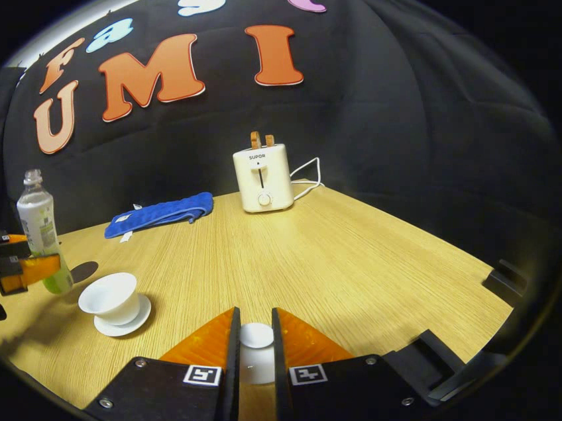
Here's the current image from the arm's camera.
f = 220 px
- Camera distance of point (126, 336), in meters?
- 0.145 meters
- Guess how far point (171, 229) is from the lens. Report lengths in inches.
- 18.9 inches
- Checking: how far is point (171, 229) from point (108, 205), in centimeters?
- 38.2 centimeters
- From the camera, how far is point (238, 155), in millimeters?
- 472 millimeters
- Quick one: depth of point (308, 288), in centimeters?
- 22.8 centimeters
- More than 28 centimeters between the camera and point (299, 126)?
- yes
